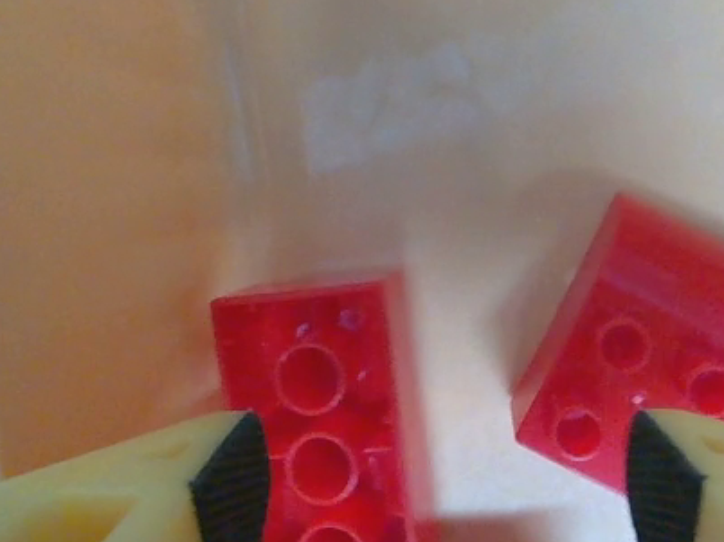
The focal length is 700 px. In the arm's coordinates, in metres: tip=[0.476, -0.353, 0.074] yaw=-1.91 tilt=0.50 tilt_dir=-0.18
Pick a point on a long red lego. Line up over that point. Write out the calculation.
Long red lego: at (323, 447)
Spot straight below the gripper: (464, 370)
Error right in the picture ≈ -0.023 m
Error up in the picture ≈ -0.008 m
Picture right, in the arm's axes = (cos(yaw), sin(yaw)) = (cos(-1.91), sin(-1.91)) = (-0.333, -0.943)
Picture up, in the arm's axes = (-sin(yaw), cos(yaw)) = (0.943, -0.333)
Move = error right · picture right + error up · picture up = -0.023 · (-0.333, -0.943) + (-0.008) · (0.943, -0.333) = (0.000, 0.024) m
Target = tip + move = (0.476, -0.353) + (0.000, 0.024) = (0.476, -0.329) m
Length of the move = √(0.000² + 0.024²) = 0.024 m
Lined up before the move (within 0.02 m)? 0.024 ≥ 0.02, so no
